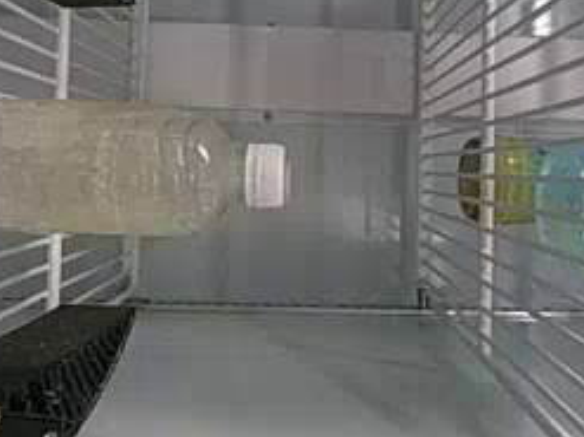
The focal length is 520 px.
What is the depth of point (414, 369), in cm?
34.8
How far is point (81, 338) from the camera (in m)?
0.150
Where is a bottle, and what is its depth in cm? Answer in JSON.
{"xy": [34, 166], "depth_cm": 21.3}
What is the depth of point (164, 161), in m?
0.218
